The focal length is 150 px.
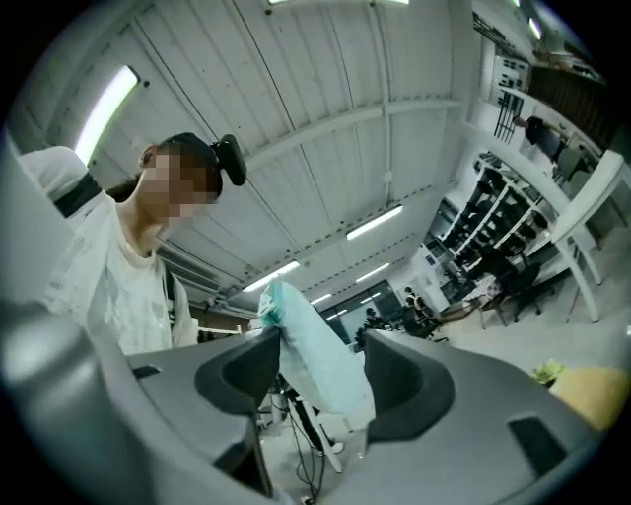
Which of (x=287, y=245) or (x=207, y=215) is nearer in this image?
(x=207, y=215)

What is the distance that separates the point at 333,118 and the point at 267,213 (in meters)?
1.453

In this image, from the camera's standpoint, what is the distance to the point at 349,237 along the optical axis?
2557 mm

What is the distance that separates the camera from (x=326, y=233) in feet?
9.408

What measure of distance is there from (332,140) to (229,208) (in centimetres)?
155.4

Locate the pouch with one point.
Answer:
[313,356]

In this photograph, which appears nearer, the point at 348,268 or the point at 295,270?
the point at 295,270

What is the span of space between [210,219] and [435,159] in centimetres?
401.7

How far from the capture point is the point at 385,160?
1951 mm

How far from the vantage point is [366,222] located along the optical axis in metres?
2.433

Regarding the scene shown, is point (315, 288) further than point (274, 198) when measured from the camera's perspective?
Yes

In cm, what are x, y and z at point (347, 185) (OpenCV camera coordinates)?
(44.6, -108.0, 213.8)

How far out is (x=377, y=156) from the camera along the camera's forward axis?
1.854m

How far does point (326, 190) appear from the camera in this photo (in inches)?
82.24

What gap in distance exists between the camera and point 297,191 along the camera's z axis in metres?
1.934

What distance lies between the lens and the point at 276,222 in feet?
7.268

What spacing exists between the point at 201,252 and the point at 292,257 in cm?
168.4

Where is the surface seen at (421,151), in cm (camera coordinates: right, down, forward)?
(178.2, -181.5, 195.0)
